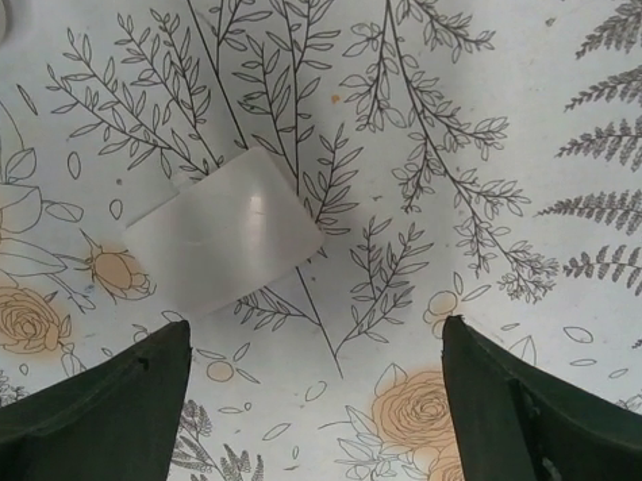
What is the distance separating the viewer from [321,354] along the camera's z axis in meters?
0.17

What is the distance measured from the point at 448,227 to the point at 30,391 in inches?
5.89

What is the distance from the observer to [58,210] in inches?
5.79

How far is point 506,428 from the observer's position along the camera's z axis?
0.10 m

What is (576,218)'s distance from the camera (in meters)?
0.15

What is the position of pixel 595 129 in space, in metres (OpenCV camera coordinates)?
(0.073, -0.030, 0.141)

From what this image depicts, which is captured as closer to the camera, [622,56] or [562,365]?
[622,56]

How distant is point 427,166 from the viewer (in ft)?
0.47

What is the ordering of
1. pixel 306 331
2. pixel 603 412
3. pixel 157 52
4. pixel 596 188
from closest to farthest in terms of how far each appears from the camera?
pixel 603 412 → pixel 157 52 → pixel 596 188 → pixel 306 331

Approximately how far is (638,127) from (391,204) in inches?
2.69

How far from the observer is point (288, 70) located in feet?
0.43

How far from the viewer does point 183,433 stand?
19.1cm

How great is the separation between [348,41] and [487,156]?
0.05 meters

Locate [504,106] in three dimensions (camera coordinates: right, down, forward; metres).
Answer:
(0.047, -0.034, 0.137)

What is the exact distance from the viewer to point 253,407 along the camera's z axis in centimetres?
18.6

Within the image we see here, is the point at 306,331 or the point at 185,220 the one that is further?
the point at 306,331

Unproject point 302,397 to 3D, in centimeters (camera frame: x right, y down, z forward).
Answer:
(-0.7, 5.5, 18.5)

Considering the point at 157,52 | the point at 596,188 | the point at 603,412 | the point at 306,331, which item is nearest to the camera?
the point at 603,412

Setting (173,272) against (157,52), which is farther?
(173,272)

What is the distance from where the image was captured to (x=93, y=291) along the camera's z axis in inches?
6.31

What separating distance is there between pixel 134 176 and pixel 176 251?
0.082 ft

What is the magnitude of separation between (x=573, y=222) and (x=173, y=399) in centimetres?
12.2
